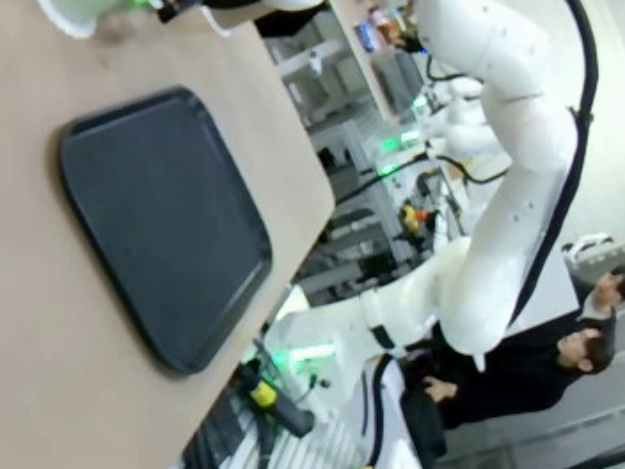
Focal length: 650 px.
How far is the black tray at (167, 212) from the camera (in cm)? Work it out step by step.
Actual size ≈ 26.5 cm
Opposite edges: (115, 109), (228, 335)
Size in the image = sqrt((228 - 115)^2 + (335 - 109)^2) = 253 px
Distance from the camera = focal length * actual size / size in the image = 650 * 26.5 / 253 = 68.1 cm
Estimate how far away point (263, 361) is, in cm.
106.2
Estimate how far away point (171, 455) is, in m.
0.556
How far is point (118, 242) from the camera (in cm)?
58.5
